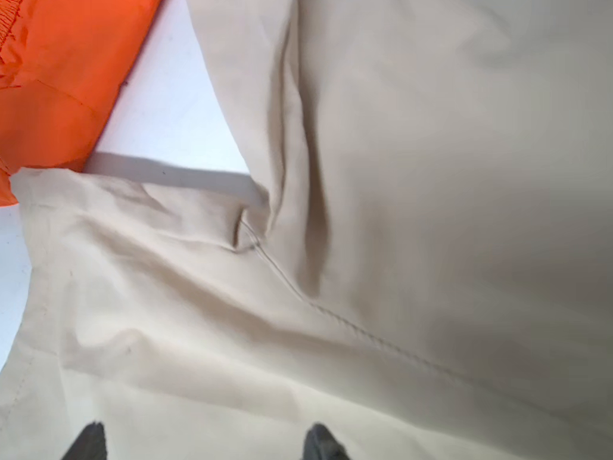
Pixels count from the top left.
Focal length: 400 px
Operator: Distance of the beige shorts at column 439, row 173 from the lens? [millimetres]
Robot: Maybe 188 mm.
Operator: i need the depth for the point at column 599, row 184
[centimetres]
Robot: Around 16.8 cm.
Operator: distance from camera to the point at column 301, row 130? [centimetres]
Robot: About 20.3 cm.
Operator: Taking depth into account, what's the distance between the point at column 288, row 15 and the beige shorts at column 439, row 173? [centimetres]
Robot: Around 11.3 cm, point to point.
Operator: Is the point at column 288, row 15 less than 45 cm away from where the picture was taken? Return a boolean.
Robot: True
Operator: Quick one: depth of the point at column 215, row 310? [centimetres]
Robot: Approximately 20.2 cm.
